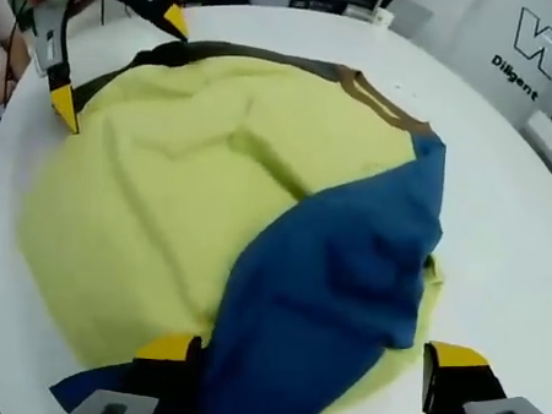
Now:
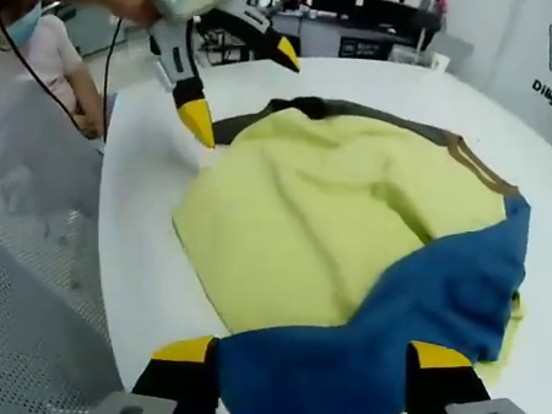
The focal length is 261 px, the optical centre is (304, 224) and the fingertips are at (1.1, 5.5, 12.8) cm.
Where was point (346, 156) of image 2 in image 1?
[197, 104]
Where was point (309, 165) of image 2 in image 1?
[150, 126]
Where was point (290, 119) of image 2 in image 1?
[139, 77]
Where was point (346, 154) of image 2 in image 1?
[198, 103]
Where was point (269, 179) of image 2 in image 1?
[107, 154]
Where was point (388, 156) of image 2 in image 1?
[250, 95]
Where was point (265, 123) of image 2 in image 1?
[113, 86]
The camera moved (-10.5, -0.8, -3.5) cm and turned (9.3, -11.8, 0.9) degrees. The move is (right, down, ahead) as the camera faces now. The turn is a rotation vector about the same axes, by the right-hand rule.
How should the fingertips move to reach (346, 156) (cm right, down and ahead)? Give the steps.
Same point in image 1: (197, 104)
Lens distortion: too large to triangulate
Depth ≈ 26.9 cm
Right of the camera ≈ 4.5 cm
Down from the camera ≈ -7.3 cm
Offset = (right, down, depth) − fingertips = (4.5, -7.3, 26.9) − (1.1, 5.5, 12.8) = (3.4, -12.8, 14.1) cm
Between the fingers? no
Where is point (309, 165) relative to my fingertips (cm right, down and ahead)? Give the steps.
Same point in image 1: (150, 126)
Lens distortion: too large to triangulate
Depth ≈ 25.8 cm
Right of the camera = (x − centre x) × depth / focal length = (309 − 304) × 25.8 / 261 = 0.5 cm
Down from the camera = (y − centre y) × depth / focal length = (165 − 224) × 25.8 / 261 = -5.8 cm
Offset = (right, down, depth) − fingertips = (0.5, -5.8, 25.8) − (1.1, 5.5, 12.8) = (-0.6, -11.3, 13.0) cm
Between the fingers? no
